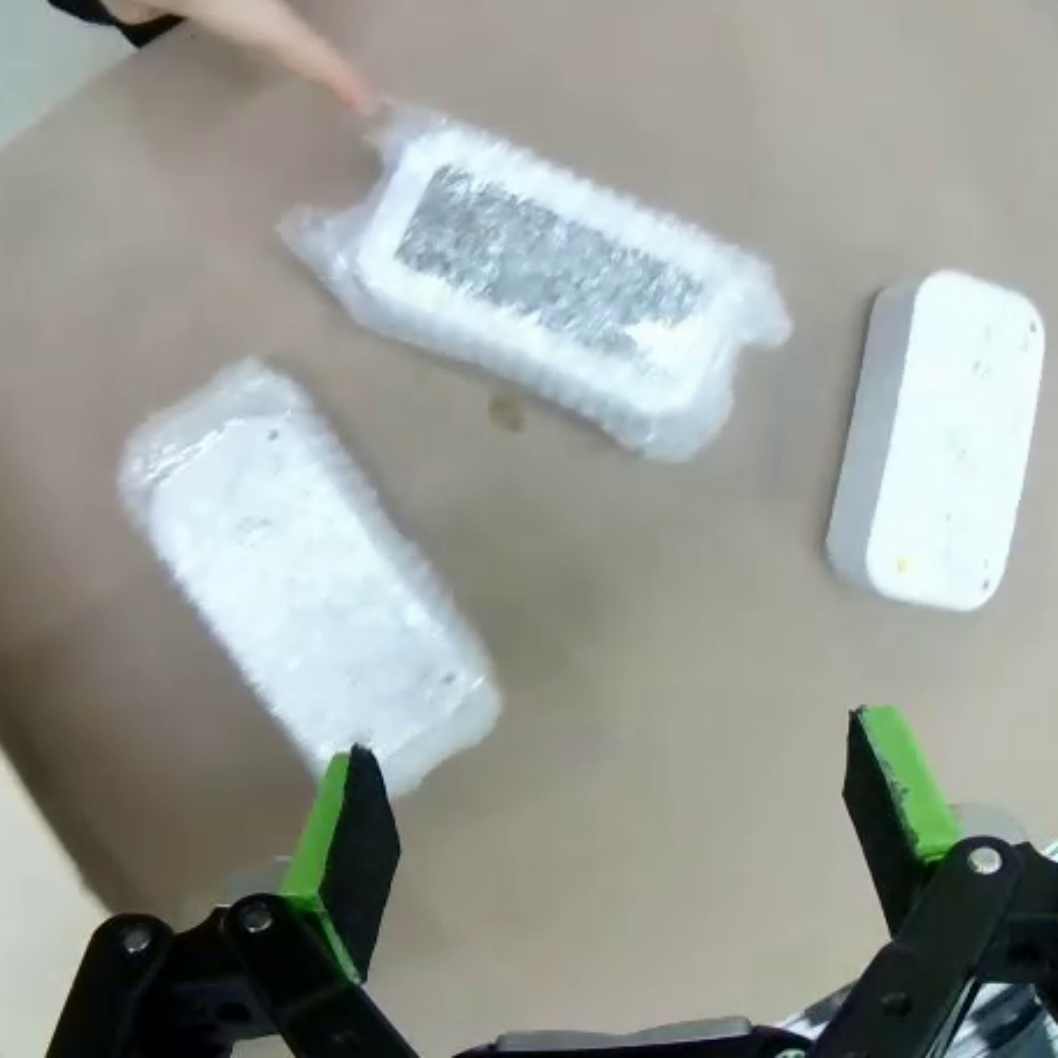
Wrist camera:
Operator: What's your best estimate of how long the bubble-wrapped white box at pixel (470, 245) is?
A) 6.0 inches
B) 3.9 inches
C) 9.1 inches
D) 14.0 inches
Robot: A
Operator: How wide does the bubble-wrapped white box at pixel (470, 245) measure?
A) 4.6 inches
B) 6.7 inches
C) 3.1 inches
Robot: C
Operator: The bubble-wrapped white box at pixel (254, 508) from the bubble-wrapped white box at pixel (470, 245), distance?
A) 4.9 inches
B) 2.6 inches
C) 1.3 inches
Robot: A
